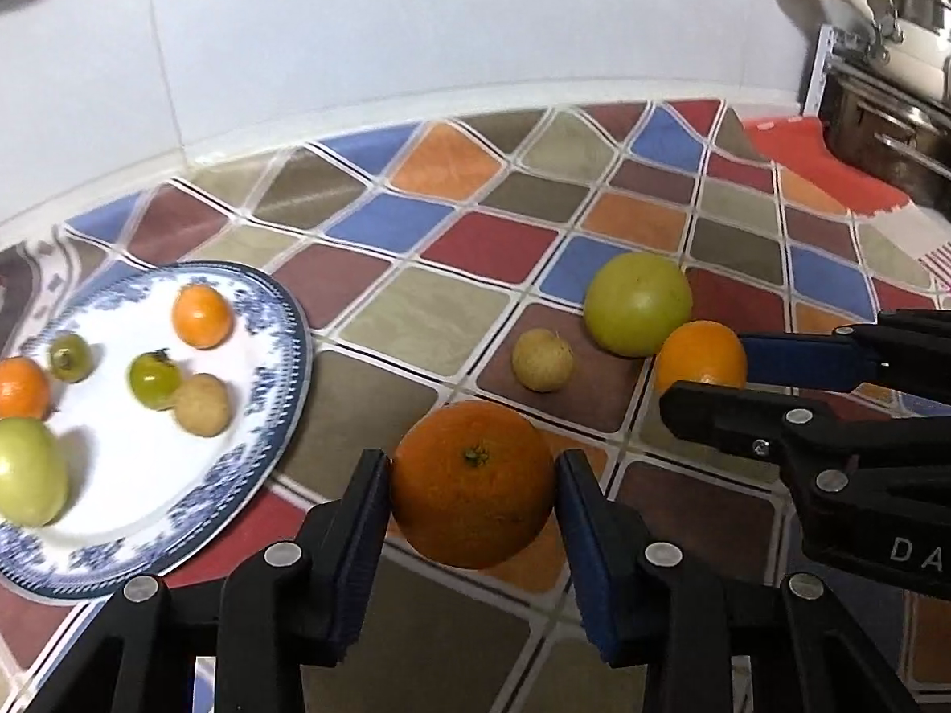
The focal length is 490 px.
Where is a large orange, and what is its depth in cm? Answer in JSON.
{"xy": [475, 466], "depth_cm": 9.8}
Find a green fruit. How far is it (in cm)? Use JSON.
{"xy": [640, 296], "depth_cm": 20.5}
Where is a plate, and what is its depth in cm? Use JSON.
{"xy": [153, 492], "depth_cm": 17.0}
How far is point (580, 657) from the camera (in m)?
0.132
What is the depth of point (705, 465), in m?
0.185
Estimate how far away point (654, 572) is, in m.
0.070
